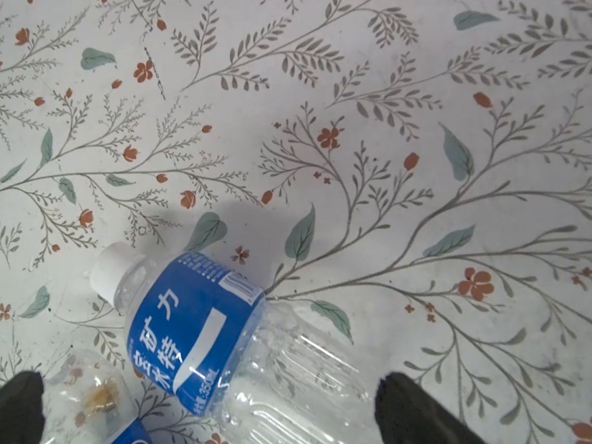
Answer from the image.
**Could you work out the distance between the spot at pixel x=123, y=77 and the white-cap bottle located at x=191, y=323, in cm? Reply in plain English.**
I'd say 19 cm.

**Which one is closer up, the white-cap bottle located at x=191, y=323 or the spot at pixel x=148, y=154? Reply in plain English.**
The white-cap bottle located at x=191, y=323, it seems.

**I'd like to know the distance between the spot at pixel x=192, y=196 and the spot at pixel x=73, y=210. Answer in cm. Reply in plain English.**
Approximately 9 cm.

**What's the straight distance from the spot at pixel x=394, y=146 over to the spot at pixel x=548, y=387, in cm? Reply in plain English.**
Looks like 13 cm.

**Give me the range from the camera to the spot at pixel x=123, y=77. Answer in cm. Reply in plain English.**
Its depth is about 24 cm.

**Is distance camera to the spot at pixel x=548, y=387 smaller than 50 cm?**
yes

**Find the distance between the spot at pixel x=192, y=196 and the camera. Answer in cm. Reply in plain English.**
The camera is 23 cm from the spot at pixel x=192, y=196.

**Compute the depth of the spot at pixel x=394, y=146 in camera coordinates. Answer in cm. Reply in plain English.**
Its depth is about 23 cm.

